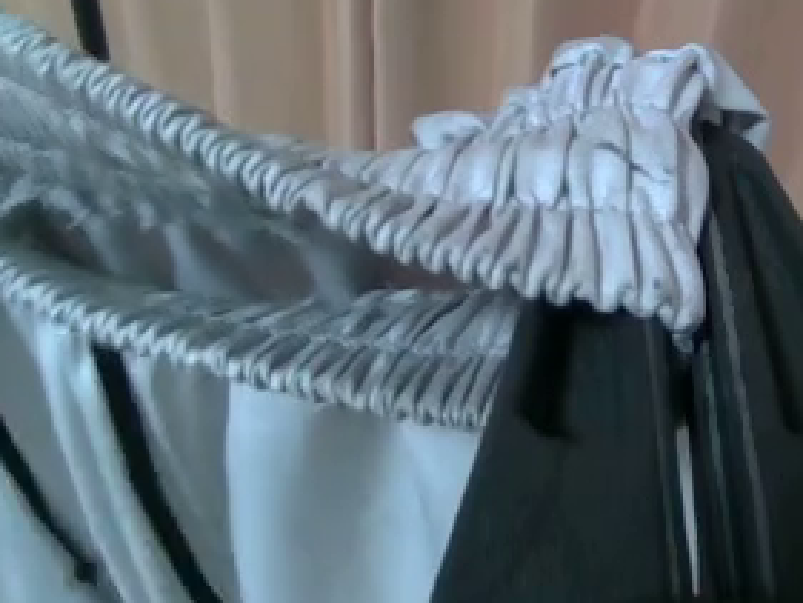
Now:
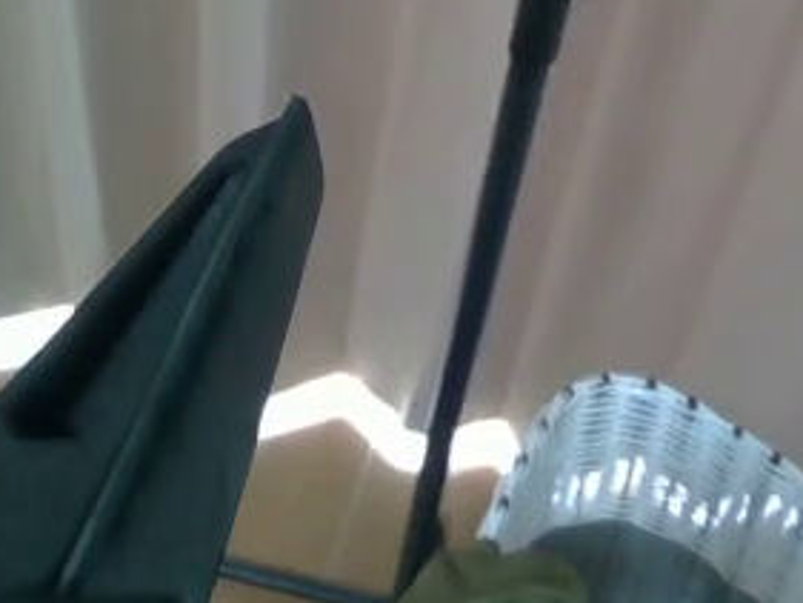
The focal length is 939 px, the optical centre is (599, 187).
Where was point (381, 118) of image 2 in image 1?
[791, 178]
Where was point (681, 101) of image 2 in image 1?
out of view
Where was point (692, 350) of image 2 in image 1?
out of view
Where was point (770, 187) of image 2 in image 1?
out of view
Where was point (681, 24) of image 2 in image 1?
out of view
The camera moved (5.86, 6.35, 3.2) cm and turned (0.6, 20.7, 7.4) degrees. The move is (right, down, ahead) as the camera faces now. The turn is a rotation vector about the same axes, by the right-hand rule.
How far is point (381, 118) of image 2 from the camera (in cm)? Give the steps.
Match in image 1: (791, 178)
Lens distortion: small
With the camera's turn undone = (791, 178) rotated by (-0.6, -20.7, -7.4) degrees = (447, 185)
Disparity in y = 185 - 118 = 67 px
Pixels from centre = 185 - 187 = -2 px
Depth = (focal length * move down - pixels from centre * move ahead) / disparity = (939 * 6.35 - (-2) * 3.2) / 67 = (5962.65 - (-6.4)) / 67 = 5969.05 / 67 = 89.1 cm
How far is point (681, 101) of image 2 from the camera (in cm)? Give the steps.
Match in image 1: out of view, so can't triangulate
Depth ~ 89.7 cm
